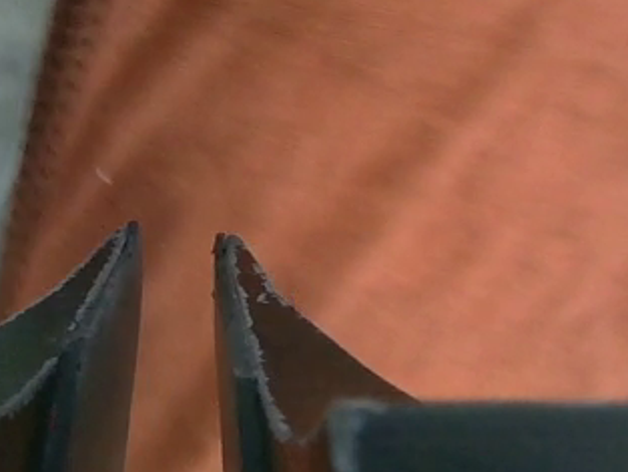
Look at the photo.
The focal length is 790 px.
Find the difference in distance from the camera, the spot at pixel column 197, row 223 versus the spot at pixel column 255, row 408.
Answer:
0.120 m.
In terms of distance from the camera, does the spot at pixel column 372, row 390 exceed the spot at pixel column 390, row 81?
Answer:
Nope.
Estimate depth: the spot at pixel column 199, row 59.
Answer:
0.177 m.
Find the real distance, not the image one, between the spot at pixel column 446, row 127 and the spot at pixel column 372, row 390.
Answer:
0.154 m.
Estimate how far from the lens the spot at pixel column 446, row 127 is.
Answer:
0.228 m.
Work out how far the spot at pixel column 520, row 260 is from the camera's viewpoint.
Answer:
0.272 m.
